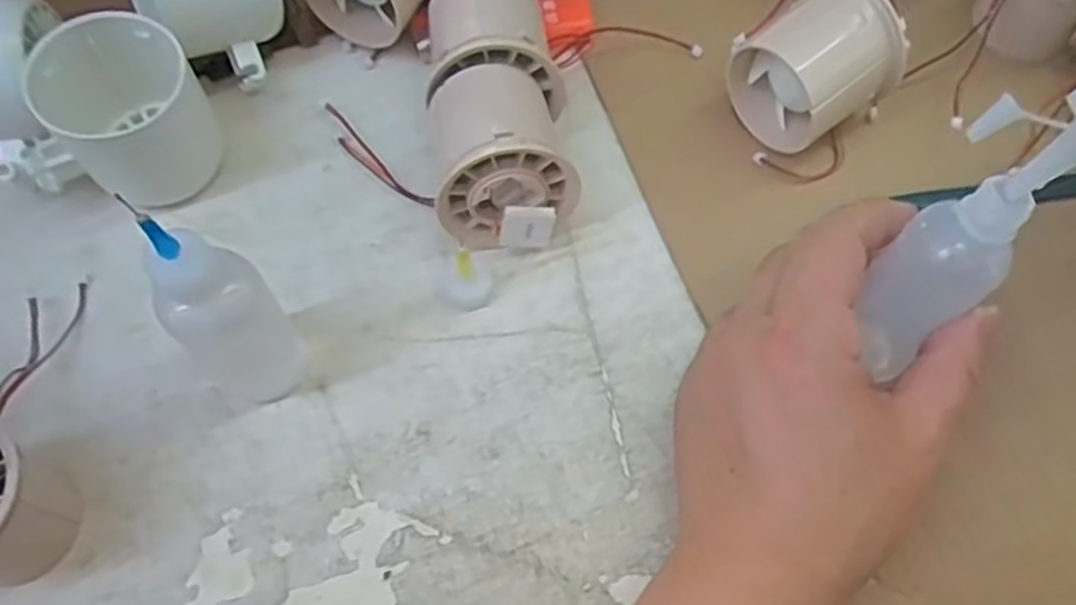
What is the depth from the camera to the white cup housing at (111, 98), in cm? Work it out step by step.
Opposite edges: (62, 22), (197, 195)
Real span parallel to the image plane ≈ 8.8 cm
Span in pixels = √((197 - 62)² + (195 - 22)²) = 219 px
Focal length ≈ 810 px
Depth = focal length × real span / span in pixels = 810 × 8.8 / 219 = 32.5 cm
